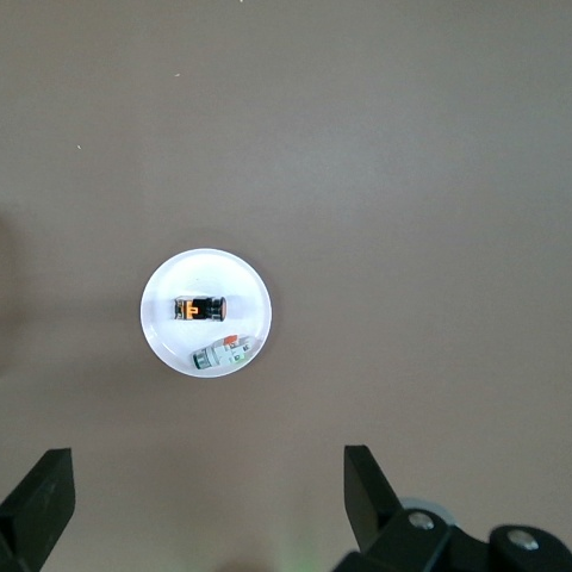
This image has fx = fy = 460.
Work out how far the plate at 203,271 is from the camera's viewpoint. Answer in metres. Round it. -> Roughly 0.66 m
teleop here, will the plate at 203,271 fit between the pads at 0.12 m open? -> No
